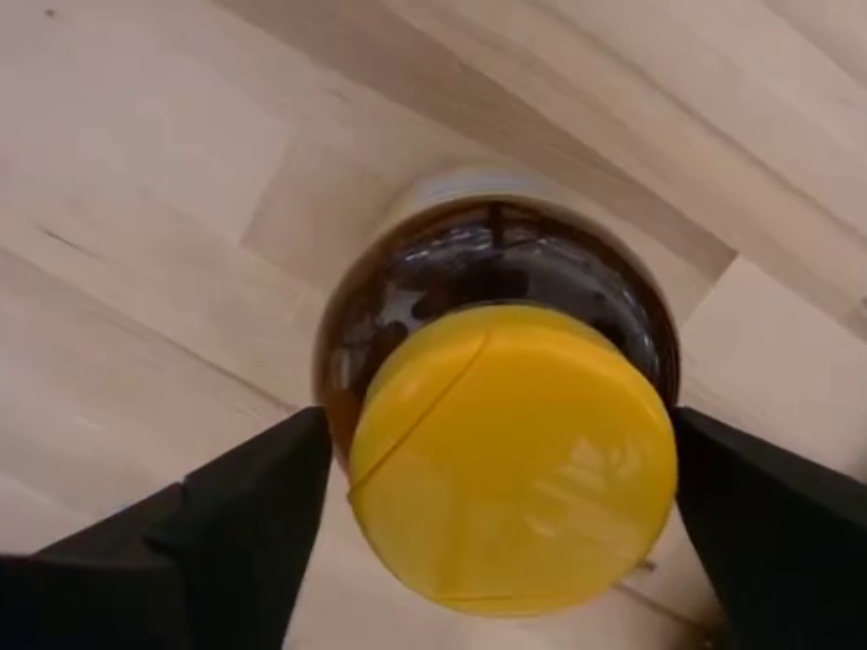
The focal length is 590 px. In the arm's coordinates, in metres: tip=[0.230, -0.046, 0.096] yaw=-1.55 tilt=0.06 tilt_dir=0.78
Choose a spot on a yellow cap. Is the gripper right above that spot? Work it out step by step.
Yellow cap: pixel (508, 454)
Spot straight below the gripper: (504, 427)
Error right in the image: about -0.002 m
Error up in the image: about 0.011 m, after correcting for the viewing angle (in raw pixels, the point is below the landing spot)
Image right, in the arm's axes = (cos(yaw), sin(yaw)) = (cos(-1.55), sin(-1.55)) = (0.021, -1.000)
Image up, in the arm's axes = (-sin(yaw), cos(yaw)) = (1.000, 0.021)
Move = error right * image right + error up * image up = -0.002 * (0.021, -1.000) + 0.011 * (1.000, 0.021) = (0.011, 0.002) m
Goal = tip + move = (0.230, -0.046) + (0.011, 0.002) = (0.241, -0.044) m
Length of the move = sqrt(0.011^2 + 0.002^2) = 0.011 m
Lined up (within 0.02 m)? 0.011 < 0.02, so yes
